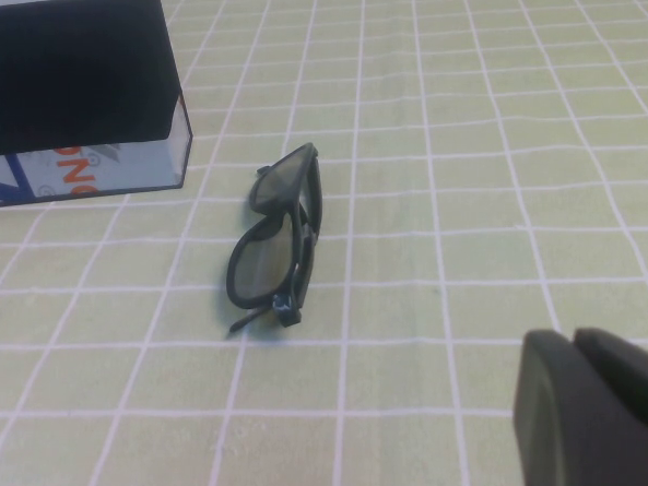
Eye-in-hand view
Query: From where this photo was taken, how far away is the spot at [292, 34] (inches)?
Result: 24.4 inches.
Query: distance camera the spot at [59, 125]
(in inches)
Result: 16.6 inches.
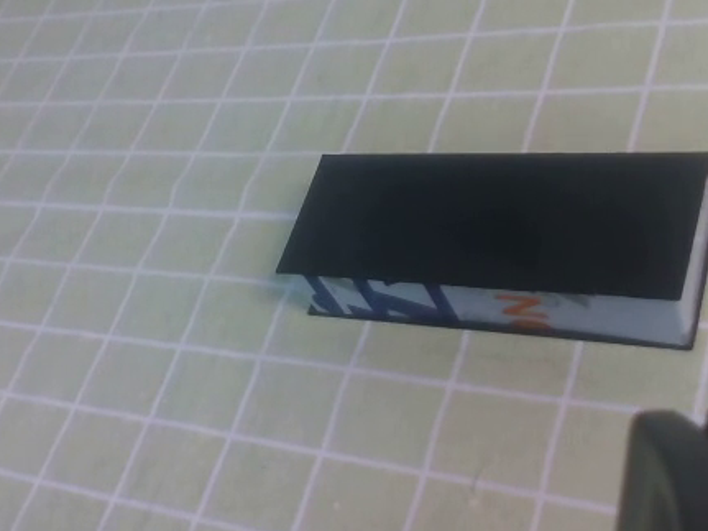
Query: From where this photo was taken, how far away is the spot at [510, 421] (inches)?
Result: 15.6 inches.
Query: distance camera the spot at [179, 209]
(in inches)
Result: 21.2 inches.
